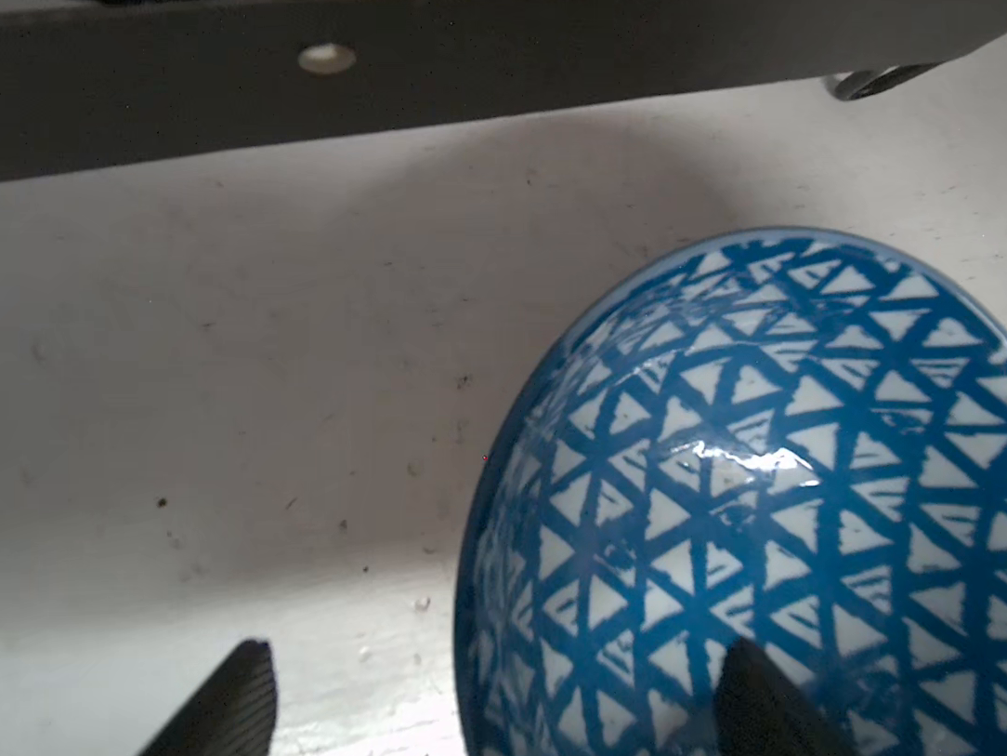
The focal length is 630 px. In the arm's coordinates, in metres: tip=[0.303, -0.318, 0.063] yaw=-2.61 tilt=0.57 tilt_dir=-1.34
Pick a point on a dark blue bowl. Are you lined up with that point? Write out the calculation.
Dark blue bowl: pixel (809, 489)
Spot straight below the gripper: (486, 673)
Offset right in the image ≈ 0.080 m
Offset up in the image ≈ 0.016 m
Image right, in the arm's axes = (cos(yaw), sin(yaw)) = (cos(-2.61), sin(-2.61)) = (-0.862, -0.507)
Image up, in the arm's axes = (-sin(yaw), cos(yaw)) = (0.507, -0.862)
Move = offset right × image right + offset up × image up = 0.080 × (-0.862, -0.507) + 0.016 × (0.507, -0.862) = (-0.061, -0.054) m
Goal = tip + move = (0.303, -0.318) + (-0.061, -0.054) = (0.242, -0.372) m
Length of the move = √((-0.061)² + (-0.054)²) = 0.081 m
Lined up (within 0.02 m)? 0.081 ≥ 0.02, so no
